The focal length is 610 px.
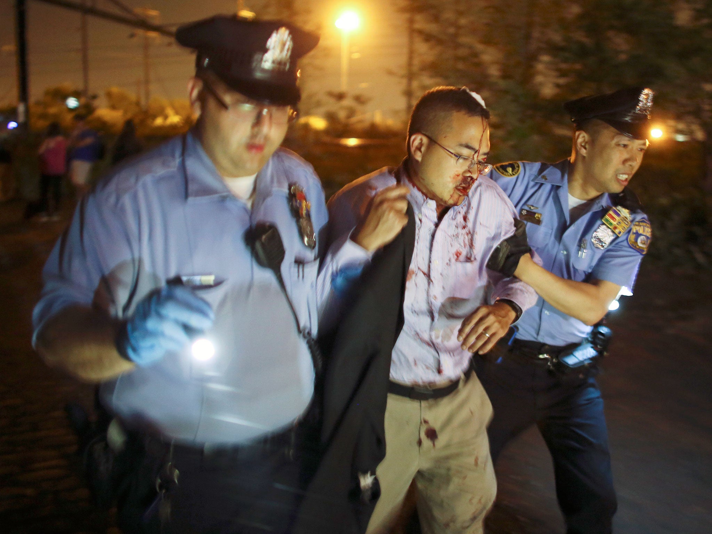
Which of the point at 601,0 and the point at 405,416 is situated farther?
the point at 601,0

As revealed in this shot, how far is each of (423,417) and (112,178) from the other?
59.1 inches

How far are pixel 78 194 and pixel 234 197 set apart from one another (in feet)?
39.3

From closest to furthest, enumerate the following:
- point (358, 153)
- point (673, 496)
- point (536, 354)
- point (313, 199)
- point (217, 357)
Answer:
point (217, 357)
point (313, 199)
point (536, 354)
point (673, 496)
point (358, 153)

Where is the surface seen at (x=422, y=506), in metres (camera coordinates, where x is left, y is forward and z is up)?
(-0.29, 2.64, -1.03)

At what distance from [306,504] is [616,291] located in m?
1.88

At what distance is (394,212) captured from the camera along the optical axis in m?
2.09

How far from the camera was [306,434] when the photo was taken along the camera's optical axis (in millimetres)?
2090

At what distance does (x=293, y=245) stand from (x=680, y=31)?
27.4ft

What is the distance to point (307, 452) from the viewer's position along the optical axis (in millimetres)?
2062

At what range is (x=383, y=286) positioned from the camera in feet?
6.93

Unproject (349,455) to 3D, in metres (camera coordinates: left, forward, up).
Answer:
(0.02, 2.08, -0.64)

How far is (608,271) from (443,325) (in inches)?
41.8

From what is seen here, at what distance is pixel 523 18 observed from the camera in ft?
27.2

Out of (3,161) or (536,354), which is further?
(3,161)

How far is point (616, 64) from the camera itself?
8.45 metres

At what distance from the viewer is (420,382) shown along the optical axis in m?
2.49

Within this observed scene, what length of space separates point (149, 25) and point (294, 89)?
1881 cm

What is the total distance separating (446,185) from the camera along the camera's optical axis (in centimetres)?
241

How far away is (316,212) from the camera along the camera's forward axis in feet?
7.34

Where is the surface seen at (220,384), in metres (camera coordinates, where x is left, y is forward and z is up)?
(0.40, 1.82, -0.35)

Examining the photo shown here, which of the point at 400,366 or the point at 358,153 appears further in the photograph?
the point at 358,153

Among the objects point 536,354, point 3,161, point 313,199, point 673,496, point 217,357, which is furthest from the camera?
point 3,161
